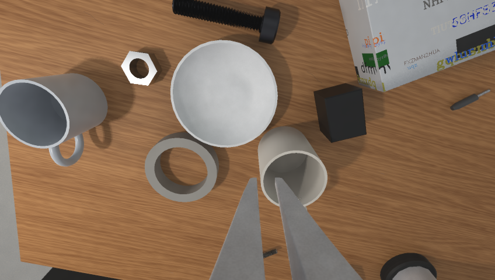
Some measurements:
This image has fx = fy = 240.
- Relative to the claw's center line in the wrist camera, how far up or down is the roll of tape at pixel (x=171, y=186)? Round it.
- Down: 4 inches.
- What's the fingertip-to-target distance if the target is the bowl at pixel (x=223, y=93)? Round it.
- 8 inches.
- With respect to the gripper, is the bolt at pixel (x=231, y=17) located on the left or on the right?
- Left.
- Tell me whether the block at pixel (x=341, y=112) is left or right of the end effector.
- Right.
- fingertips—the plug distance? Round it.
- 13 inches.
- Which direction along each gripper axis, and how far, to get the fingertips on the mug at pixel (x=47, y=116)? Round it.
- Left: 11 inches, up: 0 inches, forward: 7 inches.
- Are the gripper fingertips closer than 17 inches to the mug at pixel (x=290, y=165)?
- Yes.
